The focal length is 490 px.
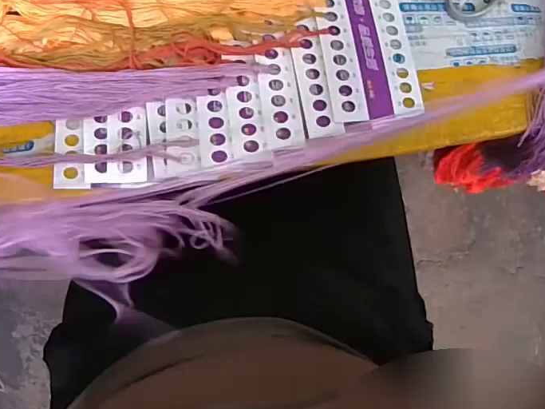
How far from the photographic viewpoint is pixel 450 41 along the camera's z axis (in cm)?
42.1

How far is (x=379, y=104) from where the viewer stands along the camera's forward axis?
399 millimetres

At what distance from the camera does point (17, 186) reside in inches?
14.01

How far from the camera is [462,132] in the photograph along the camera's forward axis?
1.332ft

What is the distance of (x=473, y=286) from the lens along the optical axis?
1.125m

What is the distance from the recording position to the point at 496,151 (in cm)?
48.7

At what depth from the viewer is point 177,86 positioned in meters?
0.371

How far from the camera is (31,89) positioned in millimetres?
353
